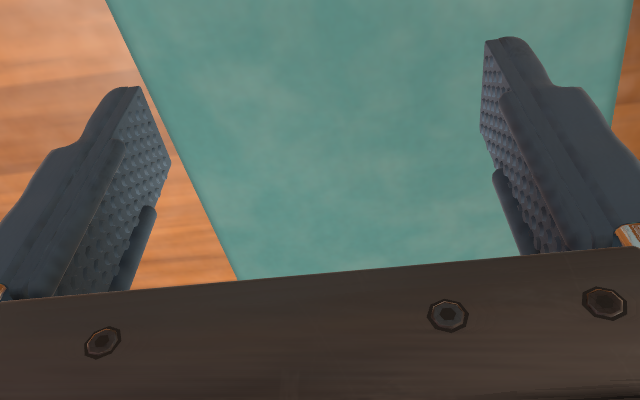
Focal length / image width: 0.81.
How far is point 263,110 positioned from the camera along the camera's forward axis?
0.34m

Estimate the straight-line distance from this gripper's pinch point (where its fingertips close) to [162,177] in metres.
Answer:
0.05

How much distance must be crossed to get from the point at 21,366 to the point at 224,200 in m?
0.33

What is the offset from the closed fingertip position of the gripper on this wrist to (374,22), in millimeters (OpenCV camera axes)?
(33, -75, 147)

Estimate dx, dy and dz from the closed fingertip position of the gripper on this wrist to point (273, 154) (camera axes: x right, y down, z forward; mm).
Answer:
(-31, -4, 208)

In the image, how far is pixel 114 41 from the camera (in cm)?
60.1

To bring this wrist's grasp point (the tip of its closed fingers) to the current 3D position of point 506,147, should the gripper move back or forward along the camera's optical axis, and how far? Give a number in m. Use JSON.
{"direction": "back", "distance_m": 0.025}

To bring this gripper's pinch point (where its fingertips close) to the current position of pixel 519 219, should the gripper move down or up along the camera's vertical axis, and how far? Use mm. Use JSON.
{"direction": "down", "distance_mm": 32}

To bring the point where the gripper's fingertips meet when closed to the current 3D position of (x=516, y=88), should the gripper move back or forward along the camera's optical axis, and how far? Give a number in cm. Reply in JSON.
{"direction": "back", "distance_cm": 3.5}

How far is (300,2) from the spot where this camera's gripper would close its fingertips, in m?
0.16

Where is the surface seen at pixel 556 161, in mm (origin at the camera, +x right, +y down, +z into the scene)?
(44, -7, 96)

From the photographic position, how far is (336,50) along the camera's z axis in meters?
0.31

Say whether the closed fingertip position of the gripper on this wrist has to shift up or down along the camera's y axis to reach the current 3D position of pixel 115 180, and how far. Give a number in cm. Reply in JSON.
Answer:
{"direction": "down", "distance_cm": 2.2}

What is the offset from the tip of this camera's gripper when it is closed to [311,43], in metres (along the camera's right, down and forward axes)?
(-0.003, -0.065, 0.156)

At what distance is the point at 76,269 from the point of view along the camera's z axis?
10.7cm

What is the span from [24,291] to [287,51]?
0.25 m

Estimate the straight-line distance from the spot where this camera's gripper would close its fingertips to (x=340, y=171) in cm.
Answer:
21.8

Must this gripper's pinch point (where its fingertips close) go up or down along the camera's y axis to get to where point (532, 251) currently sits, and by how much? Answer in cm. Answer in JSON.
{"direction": "down", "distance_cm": 3.8}

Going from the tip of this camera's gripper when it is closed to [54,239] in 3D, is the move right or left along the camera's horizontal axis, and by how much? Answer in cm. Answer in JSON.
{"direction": "left", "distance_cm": 4.9}
